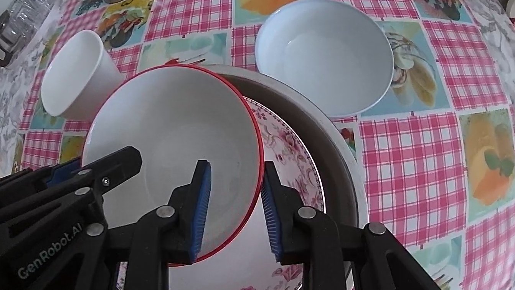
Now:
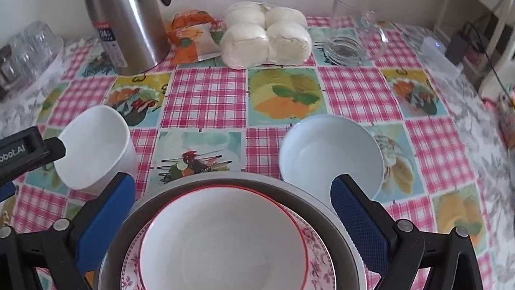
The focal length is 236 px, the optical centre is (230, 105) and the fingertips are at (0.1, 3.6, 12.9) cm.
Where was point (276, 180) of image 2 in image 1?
[250, 72]
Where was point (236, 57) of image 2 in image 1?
out of view
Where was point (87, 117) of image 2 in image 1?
[70, 45]
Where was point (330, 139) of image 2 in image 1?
[324, 27]
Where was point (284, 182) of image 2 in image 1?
[260, 74]
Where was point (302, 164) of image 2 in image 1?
[291, 57]
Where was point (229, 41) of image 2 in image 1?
out of view
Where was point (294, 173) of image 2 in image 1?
[279, 66]
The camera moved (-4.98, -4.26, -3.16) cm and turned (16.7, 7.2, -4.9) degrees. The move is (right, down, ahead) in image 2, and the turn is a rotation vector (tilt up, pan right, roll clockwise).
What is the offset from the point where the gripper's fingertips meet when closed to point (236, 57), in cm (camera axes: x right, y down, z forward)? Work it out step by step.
Match in image 1: out of view, so can't triangulate
Depth by eye ~ 36.9 cm
Right of the camera = (x - centre x) * depth / focal length = (236 - 230) * 36.9 / 236 = 0.9 cm
Down from the camera = (y - centre y) * depth / focal length = (57 - 105) * 36.9 / 236 = -7.5 cm
Offset = (right, down, depth) - fingertips = (0.9, -7.5, 36.9) - (0.1, 3.6, 12.9) = (0.8, -11.1, 24.0) cm
If I closed now, would that point be between the fingertips? no
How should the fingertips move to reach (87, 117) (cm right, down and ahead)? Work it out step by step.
Match in image 1: (70, 45)
Lens distortion: too large to triangulate
Depth by eye ~ 27.9 cm
Right of the camera ~ -19.5 cm
Down from the camera ~ 1.7 cm
Offset = (right, down, depth) - fingertips = (-19.5, 1.7, 27.9) - (0.1, 3.6, 12.9) = (-19.6, -1.9, 15.0) cm
If I closed now, would that point be between the fingertips? no
